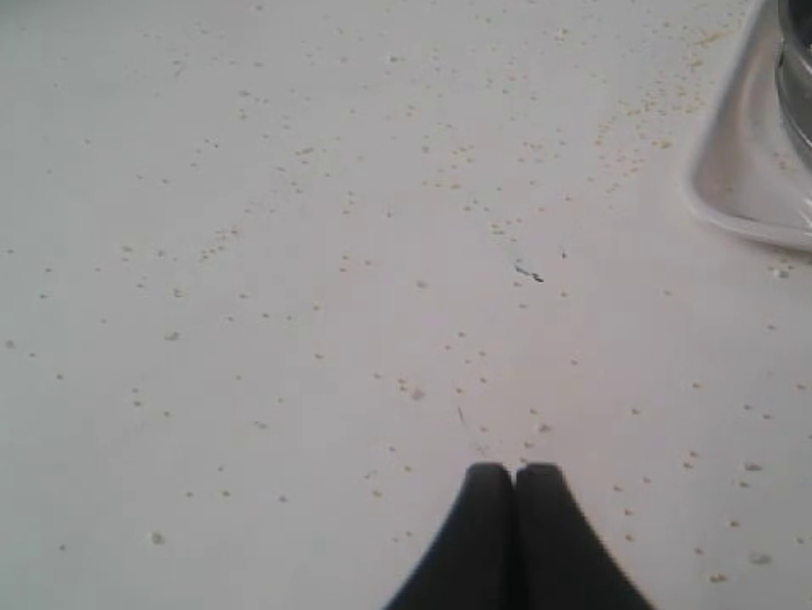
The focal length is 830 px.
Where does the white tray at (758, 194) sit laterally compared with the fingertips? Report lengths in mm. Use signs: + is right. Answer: +103
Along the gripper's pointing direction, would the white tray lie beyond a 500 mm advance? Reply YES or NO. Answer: NO
